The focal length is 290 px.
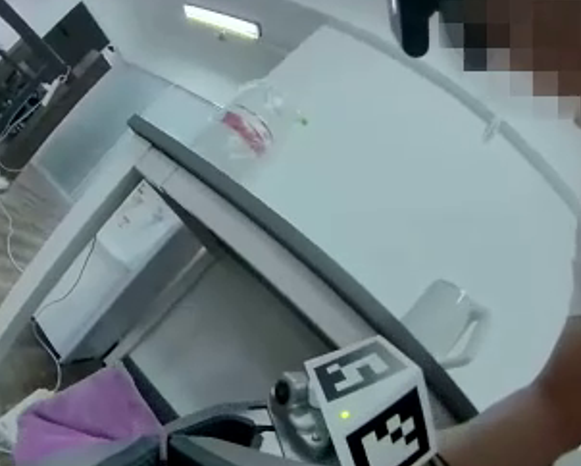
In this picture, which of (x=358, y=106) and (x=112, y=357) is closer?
(x=112, y=357)

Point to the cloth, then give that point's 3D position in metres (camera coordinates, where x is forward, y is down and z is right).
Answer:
(70,426), at (0.122, 0.125, -0.132)

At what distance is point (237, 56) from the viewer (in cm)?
360.1

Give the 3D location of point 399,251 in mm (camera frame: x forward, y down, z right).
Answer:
(1249, 63, 436)

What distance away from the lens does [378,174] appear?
1.342 metres

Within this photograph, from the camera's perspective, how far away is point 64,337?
751mm

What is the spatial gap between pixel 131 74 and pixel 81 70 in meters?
3.020

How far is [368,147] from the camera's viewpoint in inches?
54.47

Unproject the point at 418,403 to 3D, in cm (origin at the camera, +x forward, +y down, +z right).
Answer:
(16.1, 9.2, 8.1)

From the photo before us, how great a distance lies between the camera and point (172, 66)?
13.193 ft

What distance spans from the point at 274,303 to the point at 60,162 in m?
4.293

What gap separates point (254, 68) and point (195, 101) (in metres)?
0.991

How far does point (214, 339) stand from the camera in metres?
1.088

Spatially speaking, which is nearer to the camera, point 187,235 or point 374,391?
point 374,391

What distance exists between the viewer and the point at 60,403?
12.8 centimetres

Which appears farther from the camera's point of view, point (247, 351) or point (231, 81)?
point (231, 81)

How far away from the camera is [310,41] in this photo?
1.649m

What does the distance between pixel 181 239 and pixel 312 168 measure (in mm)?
633
